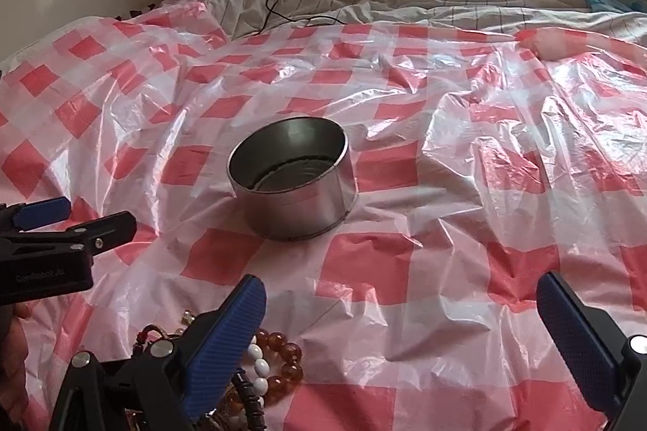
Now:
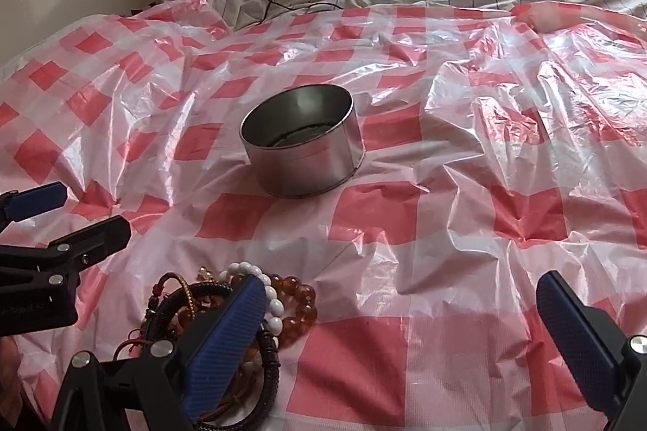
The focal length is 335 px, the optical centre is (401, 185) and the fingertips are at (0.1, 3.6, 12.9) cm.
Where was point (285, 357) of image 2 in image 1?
[270, 415]
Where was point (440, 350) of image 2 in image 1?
[426, 423]
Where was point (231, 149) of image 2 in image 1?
[219, 178]
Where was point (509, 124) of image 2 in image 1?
[510, 169]
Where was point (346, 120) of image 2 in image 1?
[338, 163]
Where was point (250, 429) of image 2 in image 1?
out of view
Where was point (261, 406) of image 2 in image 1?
out of view
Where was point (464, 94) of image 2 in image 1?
[464, 132]
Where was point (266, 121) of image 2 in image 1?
[256, 151]
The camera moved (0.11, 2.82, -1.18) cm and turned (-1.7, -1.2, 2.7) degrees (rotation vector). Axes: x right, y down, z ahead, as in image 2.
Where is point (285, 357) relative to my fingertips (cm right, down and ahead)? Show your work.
Same point in image 1: (270, 415)
Lens distortion: too large to triangulate
Depth by eye ≈ 14.6 cm
Right of the camera ≈ -5.9 cm
Down from the camera ≈ 8.7 cm
From the fingertips = (right, down, depth) − fingertips = (-5.9, 8.7, 14.6) − (0.1, 3.6, 12.9) = (-6.0, 5.1, 1.7) cm
Is that point where the fingertips would close? no
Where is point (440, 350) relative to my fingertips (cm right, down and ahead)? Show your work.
Same point in image 1: (426, 423)
Lens distortion: too large to triangulate
Depth by eye ≈ 13.6 cm
Right of the camera ≈ 1.7 cm
Down from the camera ≈ 7.4 cm
From the fingertips = (right, down, depth) − fingertips = (1.7, 7.4, 13.6) − (0.1, 3.6, 12.9) = (1.6, 3.8, 0.7) cm
Is that point where the fingertips would close? no
